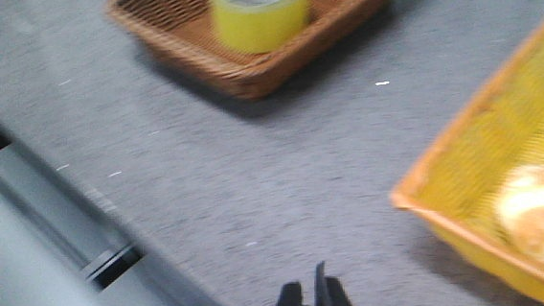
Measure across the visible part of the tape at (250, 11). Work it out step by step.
Real span ≈ 10.9 cm
Edge pixels: (212, 11), (308, 11)
Apparent span = 308 - 212 = 96 px
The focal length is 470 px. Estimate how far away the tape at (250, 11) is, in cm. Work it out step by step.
Distance from the camera = focal length · real span / apparent span = 470 · 10.9 / 96 = 53.4 cm
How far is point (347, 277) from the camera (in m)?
0.36
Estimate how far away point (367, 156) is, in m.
0.44
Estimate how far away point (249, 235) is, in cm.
38.9
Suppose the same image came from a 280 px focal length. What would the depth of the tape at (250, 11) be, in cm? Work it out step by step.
Distance from the camera = focal length · real span / apparent span = 280 · 10.9 / 96 = 31.8 cm
